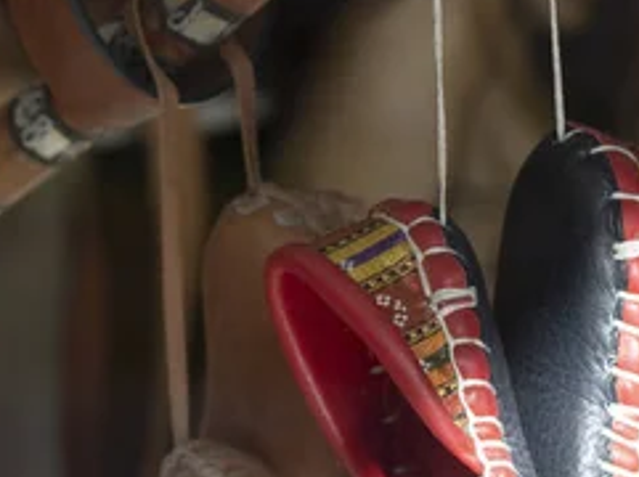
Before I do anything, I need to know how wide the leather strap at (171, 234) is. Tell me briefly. Around 0.4 centimetres across.
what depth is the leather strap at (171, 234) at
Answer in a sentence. The leather strap at (171, 234) sits about 57.8 centimetres away.
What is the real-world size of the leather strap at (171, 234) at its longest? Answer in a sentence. It's 8.3 centimetres long.
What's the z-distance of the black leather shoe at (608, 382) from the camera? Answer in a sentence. I'd say 49.6 centimetres.
